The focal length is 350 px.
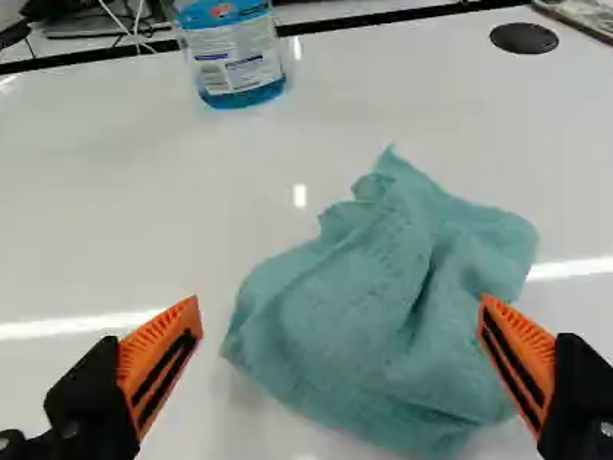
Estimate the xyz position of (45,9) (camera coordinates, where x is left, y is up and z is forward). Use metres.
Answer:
(0.430, 0.366, 0.600)

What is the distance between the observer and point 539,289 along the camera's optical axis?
0.821 feet

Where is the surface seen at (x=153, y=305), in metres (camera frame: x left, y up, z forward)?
(0.119, -0.060, 0.283)

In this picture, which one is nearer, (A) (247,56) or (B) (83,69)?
(A) (247,56)

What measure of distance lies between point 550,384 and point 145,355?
0.146 meters

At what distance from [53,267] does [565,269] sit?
431 millimetres

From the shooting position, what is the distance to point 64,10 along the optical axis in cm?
59.4

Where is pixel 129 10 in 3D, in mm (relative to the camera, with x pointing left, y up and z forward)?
(286, 356, 583)

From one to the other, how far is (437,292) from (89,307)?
26.8 centimetres

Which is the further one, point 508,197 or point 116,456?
point 508,197

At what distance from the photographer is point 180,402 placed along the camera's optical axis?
0.235 metres

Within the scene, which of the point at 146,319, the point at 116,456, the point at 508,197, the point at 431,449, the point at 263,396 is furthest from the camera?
the point at 508,197

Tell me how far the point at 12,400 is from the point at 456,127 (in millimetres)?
450

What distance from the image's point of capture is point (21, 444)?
110 mm

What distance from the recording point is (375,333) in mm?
203

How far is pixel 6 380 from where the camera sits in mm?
260

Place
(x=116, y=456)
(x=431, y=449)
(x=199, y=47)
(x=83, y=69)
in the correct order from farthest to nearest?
(x=83, y=69) → (x=199, y=47) → (x=431, y=449) → (x=116, y=456)

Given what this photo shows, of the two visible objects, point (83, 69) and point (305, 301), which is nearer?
point (305, 301)

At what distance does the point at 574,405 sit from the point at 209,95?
1.440 ft

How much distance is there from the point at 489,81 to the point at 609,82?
139 mm

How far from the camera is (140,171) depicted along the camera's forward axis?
0.388 meters

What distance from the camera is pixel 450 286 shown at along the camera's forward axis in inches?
8.81

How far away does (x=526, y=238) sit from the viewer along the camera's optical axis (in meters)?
0.254
